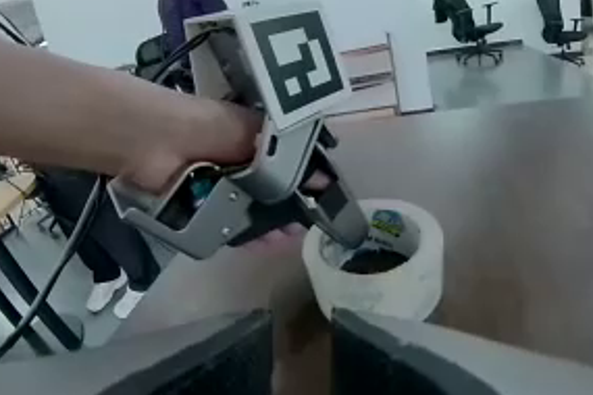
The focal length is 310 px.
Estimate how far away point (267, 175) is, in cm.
17.0
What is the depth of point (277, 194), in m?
0.18
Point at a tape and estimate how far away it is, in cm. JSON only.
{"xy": [406, 290], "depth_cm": 20.6}
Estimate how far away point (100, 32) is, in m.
2.76
